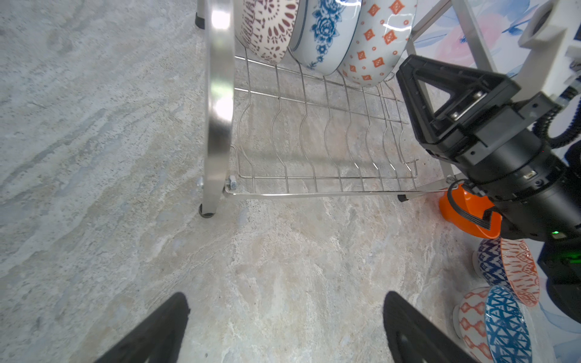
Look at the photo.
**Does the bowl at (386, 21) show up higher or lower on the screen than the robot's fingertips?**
higher

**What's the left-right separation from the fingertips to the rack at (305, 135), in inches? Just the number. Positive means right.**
1.1

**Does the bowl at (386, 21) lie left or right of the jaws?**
right

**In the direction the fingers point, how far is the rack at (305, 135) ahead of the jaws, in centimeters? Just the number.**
22.5

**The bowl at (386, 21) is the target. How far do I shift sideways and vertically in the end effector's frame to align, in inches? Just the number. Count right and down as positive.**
(3.9, -5.2)

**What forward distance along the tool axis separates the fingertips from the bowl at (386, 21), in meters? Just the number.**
0.182

